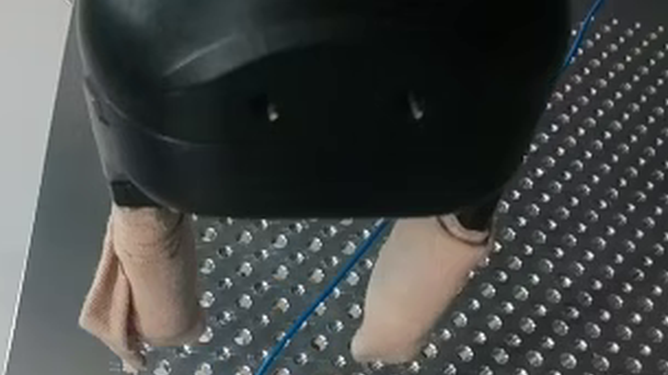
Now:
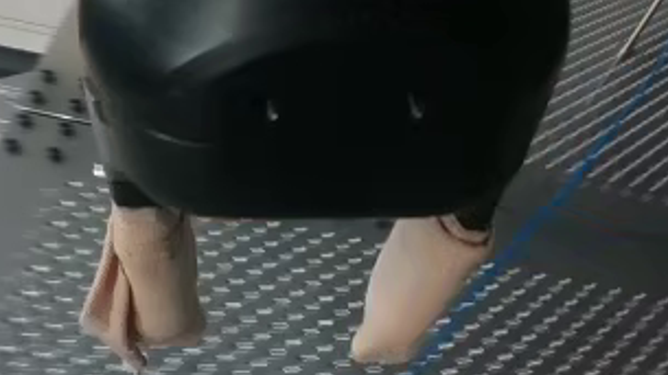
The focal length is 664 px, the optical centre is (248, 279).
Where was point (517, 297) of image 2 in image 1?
[598, 41]
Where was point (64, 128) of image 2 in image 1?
out of view
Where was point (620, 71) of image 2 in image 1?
out of view
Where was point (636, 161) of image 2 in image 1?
out of view
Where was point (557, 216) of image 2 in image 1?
out of view
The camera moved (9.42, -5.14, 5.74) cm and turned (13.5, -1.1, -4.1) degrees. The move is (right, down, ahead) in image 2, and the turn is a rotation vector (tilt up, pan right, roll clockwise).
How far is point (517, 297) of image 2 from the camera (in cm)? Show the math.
In image 1: (598, 41)
Lens distortion: small
Without the rotation = (598, 41) rotated by (-13.5, 1.1, 4.1) degrees = (607, 230)
Shift in x = 607 − 517 = 90 px
Pixels from centre = 607 − 248 = 359 px
Depth = (focal length × move right − pixels from centre × move ahead) / shift = (664 × 9.42 − 359 × 5.74) / 90 = (6254.88 − 2060.66) / 90 = 4194.22 / 90 = 46.6 cm
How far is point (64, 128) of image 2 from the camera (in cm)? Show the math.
In image 1: out of view, so can't triangulate
Depth by eye ≈ 49.9 cm
